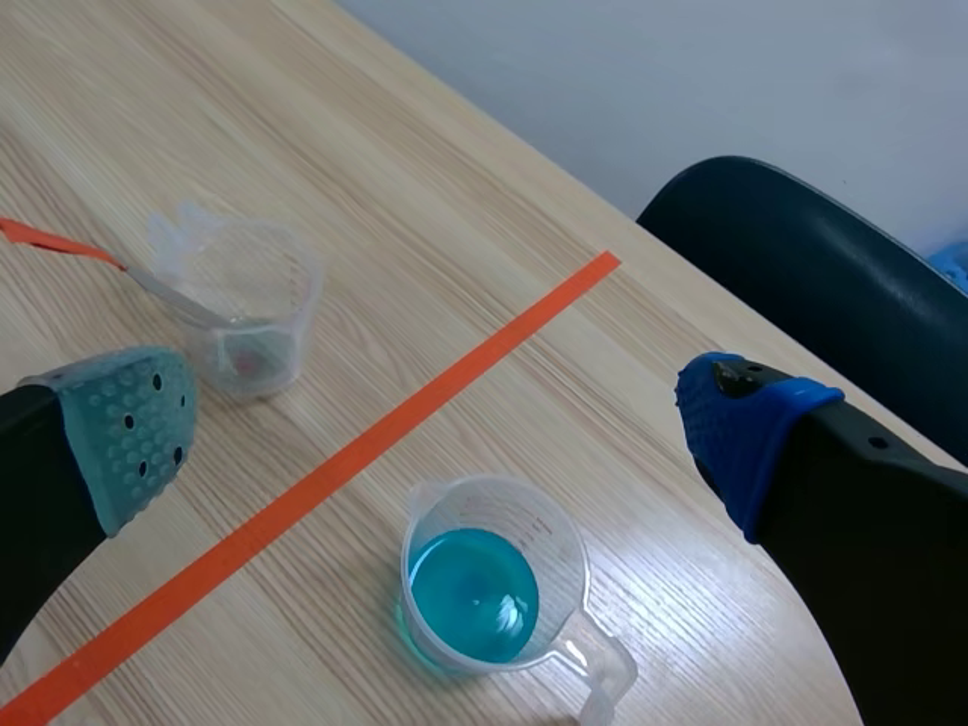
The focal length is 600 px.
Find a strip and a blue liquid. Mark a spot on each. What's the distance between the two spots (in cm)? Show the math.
Strip: at (129, 634), depth: about 30.7 cm
Blue liquid: at (472, 581), depth: about 32.7 cm
Difference across the image: about 18.1 cm
Depth difference = 32.7 - 30.7 = 2.0 cm
Distance = sqrt(difference across the image^2 + depth difference^2) = sqrt(18.1^2 + 2.0^2) = 18.2 cm
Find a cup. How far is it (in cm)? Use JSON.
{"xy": [478, 507], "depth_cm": 32.2}
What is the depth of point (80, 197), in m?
0.47
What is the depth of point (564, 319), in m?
0.52
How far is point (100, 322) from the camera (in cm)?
41.1
